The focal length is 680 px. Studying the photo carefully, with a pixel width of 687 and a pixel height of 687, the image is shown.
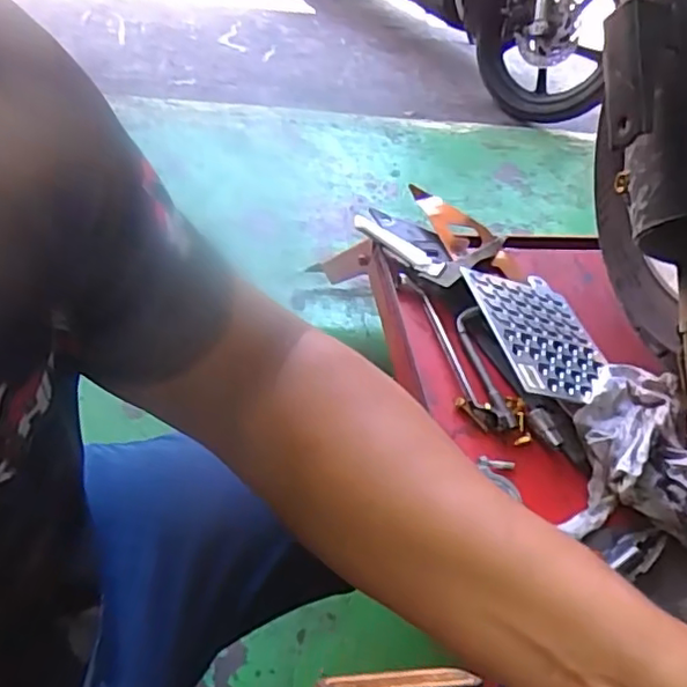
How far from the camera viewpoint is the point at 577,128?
196.7cm

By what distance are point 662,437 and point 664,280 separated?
14.8cm

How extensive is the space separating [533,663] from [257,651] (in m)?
0.68

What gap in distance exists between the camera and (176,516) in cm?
59.4

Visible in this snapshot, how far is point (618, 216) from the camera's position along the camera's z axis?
0.64 meters

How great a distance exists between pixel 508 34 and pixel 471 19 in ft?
0.42

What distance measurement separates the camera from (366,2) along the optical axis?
250.4 cm

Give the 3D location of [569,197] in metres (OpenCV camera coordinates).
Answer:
(0.551, -0.356, 1.660)

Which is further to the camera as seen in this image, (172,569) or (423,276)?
(423,276)

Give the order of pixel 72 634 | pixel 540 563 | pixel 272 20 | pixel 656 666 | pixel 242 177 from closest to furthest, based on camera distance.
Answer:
pixel 656 666 → pixel 540 563 → pixel 72 634 → pixel 242 177 → pixel 272 20

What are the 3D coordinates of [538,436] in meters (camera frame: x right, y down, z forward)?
(0.182, 0.087, 0.636)

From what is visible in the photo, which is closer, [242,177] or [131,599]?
[131,599]

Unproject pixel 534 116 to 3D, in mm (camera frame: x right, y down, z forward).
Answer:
(554, -658, 1974)

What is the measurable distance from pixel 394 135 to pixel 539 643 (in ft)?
5.16

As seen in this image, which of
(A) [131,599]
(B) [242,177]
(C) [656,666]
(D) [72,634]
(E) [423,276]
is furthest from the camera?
(B) [242,177]

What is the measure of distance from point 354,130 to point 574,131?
2.240 feet

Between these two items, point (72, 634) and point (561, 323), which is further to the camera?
point (561, 323)

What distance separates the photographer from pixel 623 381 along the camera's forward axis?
0.66 meters

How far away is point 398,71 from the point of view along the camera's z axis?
207.0 cm

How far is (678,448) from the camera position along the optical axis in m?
0.61

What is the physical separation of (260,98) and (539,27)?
0.77 m

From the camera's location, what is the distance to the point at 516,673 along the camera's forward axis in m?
0.30

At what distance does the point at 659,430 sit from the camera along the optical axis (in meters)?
0.62
